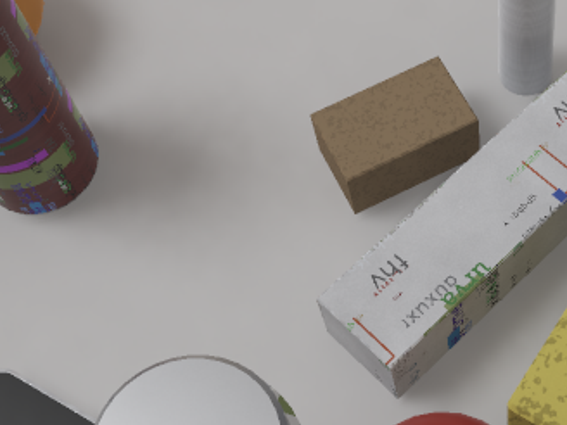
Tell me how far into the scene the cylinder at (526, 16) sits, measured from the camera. It's about 50.9 centimetres away.
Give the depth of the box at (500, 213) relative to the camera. 49.6 centimetres or so.
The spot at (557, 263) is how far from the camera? About 52.2 centimetres.
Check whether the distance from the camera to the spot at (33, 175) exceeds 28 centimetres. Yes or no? yes
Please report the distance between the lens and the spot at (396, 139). 52.7 centimetres, roughly.
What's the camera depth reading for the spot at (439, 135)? 52.4 centimetres, roughly.
